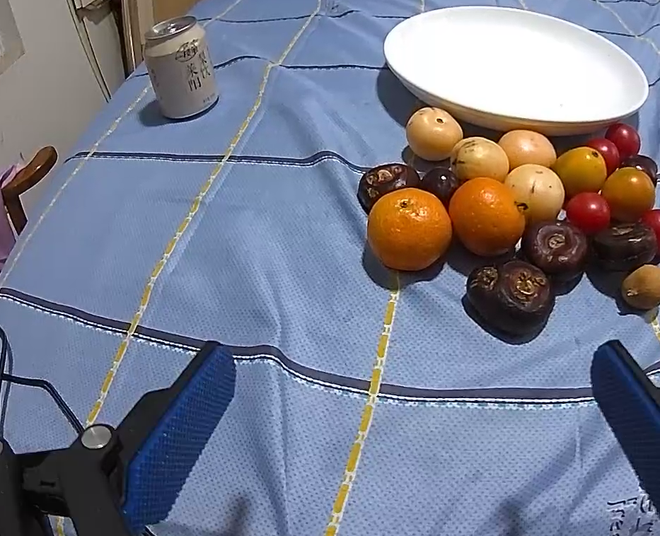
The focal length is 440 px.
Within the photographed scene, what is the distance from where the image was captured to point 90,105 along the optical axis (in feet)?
4.502

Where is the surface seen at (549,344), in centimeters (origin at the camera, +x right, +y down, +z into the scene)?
(11.1, 4.2, 20.3)

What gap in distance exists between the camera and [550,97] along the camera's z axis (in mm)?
335

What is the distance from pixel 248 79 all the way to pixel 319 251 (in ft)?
0.835

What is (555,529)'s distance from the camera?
14.0 cm

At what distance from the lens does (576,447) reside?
160 mm

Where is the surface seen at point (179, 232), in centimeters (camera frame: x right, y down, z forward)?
(-10.7, -2.2, 29.5)

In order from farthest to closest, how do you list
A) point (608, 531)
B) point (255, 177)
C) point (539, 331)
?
point (255, 177), point (539, 331), point (608, 531)

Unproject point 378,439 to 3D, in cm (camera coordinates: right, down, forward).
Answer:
(2.0, 7.8, 18.7)

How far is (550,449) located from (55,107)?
1.589 meters

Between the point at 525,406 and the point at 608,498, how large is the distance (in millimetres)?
61

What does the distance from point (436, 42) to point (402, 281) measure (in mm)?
300

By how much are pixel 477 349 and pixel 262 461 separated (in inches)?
4.67

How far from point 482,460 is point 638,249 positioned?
14.4 cm

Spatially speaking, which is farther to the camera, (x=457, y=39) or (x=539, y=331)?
(x=457, y=39)

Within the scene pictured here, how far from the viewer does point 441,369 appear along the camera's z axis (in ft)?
0.678

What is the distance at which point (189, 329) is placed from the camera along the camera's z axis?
0.793ft

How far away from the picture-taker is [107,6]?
1.301 m

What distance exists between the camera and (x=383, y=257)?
0.238 m

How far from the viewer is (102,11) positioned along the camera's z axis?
1287mm

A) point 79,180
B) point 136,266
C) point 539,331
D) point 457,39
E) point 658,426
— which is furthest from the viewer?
point 457,39

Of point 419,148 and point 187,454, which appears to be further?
point 419,148

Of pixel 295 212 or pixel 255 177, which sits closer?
pixel 295 212
